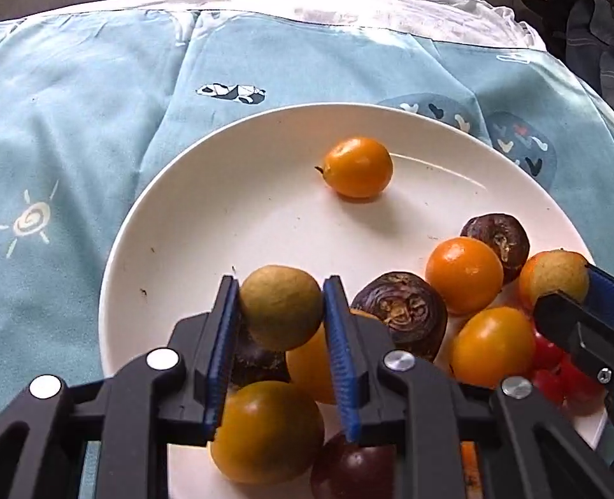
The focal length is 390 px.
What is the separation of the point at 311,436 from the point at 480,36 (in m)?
0.485

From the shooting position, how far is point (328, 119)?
23.0 centimetres

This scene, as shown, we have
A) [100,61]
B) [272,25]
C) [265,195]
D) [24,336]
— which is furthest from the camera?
[272,25]

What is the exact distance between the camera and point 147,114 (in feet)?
0.813

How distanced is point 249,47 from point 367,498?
0.347 meters

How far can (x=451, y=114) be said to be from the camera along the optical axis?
0.845 ft

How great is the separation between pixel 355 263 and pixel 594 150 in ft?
0.861

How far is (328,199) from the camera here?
0.730ft

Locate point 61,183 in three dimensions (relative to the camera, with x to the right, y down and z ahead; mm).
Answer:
(-141, -33, 191)

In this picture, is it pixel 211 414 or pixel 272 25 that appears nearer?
pixel 211 414

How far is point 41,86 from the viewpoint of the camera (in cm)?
25.9

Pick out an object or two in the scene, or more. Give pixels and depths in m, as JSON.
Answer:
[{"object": "lone kumquat", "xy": [356, 166], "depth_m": 0.207}, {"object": "white plate", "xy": [178, 190], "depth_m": 0.186}, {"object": "greenish-yellow longan", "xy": [279, 306], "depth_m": 0.112}]

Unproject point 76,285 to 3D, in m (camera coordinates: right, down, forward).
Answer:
(-0.112, 0.021, 0.169)

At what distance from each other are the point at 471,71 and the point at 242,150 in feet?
0.847

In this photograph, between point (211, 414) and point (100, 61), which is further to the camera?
point (100, 61)

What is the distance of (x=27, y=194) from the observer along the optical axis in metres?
0.187

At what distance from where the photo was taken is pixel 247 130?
211 millimetres

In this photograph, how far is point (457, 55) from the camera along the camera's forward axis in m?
0.359
